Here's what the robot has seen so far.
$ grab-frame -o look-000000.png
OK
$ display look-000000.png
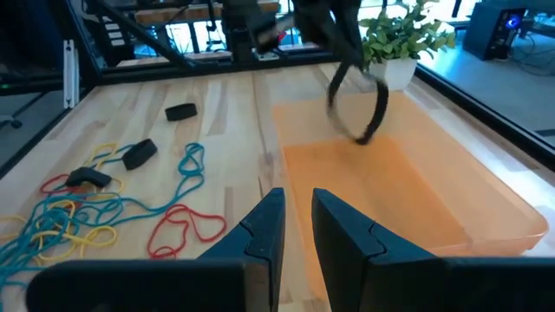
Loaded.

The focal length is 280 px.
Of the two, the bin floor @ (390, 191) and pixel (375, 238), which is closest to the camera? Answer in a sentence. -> Pixel (375, 238) is nearer.
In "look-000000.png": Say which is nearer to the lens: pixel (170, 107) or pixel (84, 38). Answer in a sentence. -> Pretty sure it's pixel (170, 107).
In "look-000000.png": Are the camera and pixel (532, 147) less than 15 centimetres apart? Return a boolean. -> false
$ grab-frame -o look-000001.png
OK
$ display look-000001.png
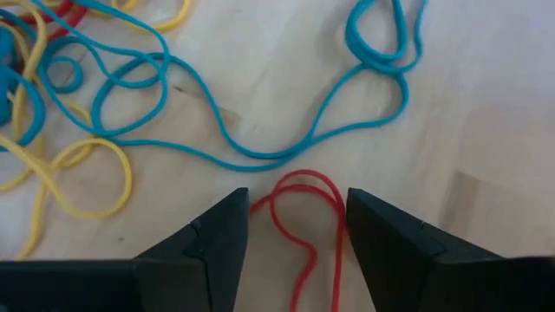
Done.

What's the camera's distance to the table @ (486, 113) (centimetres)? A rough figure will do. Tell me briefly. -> Estimated at 12 centimetres.
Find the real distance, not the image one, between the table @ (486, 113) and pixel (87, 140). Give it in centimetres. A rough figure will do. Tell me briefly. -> Around 17 centimetres.
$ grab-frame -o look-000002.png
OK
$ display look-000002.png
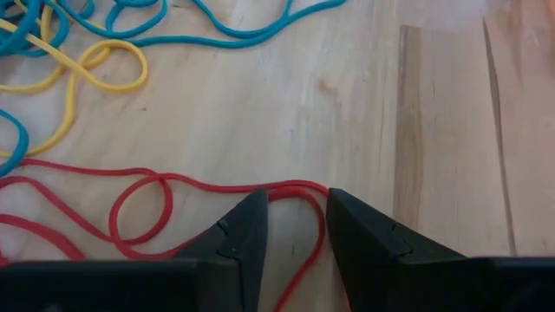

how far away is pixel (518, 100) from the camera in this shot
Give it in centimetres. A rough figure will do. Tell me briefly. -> Somewhere near 13 centimetres.
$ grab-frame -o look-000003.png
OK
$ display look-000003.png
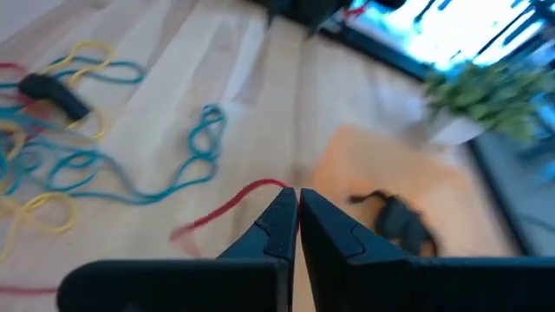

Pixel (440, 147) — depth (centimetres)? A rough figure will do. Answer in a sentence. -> I'd estimate 49 centimetres.
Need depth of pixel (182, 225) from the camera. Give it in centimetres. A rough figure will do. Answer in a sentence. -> It's roughly 23 centimetres from the lens.
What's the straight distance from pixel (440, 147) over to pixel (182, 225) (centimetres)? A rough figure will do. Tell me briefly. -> About 45 centimetres, straight-line.
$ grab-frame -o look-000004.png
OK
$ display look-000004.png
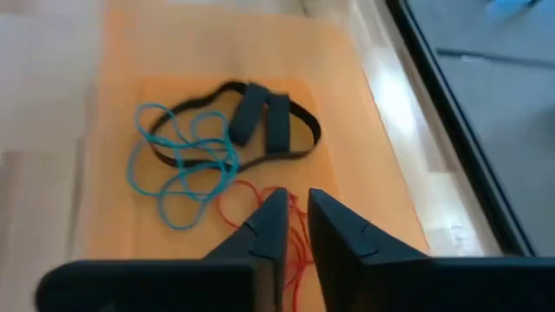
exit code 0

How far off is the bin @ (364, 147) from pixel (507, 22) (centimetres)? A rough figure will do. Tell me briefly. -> Approximately 312 centimetres.
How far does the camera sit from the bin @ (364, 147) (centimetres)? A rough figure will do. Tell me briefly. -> Around 28 centimetres.
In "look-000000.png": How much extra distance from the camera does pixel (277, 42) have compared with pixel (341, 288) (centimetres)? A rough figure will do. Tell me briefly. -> Around 27 centimetres, I think.
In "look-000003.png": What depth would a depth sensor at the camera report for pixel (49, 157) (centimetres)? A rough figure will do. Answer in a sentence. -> The camera is 22 centimetres from pixel (49, 157).
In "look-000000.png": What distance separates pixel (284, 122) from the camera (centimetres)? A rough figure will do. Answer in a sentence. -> It's about 40 centimetres away.
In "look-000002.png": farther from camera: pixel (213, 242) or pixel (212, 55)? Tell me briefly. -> Pixel (212, 55), by depth.
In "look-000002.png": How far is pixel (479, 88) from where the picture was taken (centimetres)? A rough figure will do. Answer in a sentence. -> Its depth is about 13 centimetres.
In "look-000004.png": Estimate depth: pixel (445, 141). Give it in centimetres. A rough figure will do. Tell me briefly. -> 31 centimetres, roughly.
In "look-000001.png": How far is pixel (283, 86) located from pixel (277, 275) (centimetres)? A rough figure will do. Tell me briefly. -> About 8 centimetres, straight-line.
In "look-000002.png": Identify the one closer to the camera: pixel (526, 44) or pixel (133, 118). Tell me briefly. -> Closer: pixel (133, 118)
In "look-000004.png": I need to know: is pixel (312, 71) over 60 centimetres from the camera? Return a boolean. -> false
